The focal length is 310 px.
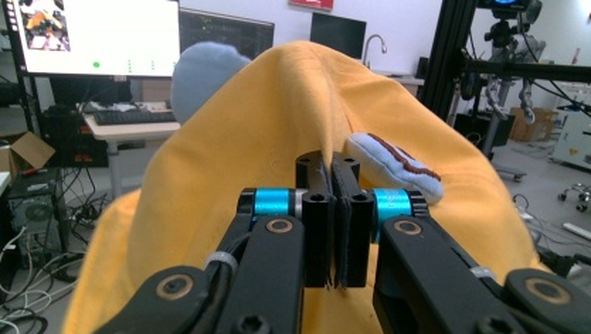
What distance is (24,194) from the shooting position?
1218mm

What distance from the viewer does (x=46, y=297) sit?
1.185m

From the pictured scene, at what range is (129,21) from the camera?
1296 millimetres

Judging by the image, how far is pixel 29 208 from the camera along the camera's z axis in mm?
1230

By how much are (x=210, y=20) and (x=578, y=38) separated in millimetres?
5066

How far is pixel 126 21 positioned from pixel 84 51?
0.694ft

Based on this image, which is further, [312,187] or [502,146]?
[502,146]

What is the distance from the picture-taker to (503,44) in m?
0.896

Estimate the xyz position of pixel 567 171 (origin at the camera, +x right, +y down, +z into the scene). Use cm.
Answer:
(305.0, 5.5, 342.5)

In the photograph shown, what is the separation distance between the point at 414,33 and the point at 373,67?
2.132 ft

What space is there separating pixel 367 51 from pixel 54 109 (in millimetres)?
2927

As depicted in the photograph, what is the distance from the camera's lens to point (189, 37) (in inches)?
59.56

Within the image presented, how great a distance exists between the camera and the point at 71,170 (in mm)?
2281

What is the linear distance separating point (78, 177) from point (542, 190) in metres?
3.866

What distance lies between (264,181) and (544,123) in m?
6.057

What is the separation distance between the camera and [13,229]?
1213 millimetres

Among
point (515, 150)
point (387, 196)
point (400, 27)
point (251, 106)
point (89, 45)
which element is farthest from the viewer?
point (515, 150)

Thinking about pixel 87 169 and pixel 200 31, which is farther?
pixel 87 169

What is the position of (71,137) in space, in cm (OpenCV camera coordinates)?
(-162.4, -21.1, 221.1)

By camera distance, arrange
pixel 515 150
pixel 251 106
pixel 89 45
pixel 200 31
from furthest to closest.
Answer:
pixel 515 150 → pixel 200 31 → pixel 89 45 → pixel 251 106

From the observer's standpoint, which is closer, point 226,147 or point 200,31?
point 226,147

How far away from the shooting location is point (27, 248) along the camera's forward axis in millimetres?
1255

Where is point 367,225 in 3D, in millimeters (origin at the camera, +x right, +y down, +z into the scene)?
(19, 16, 82)
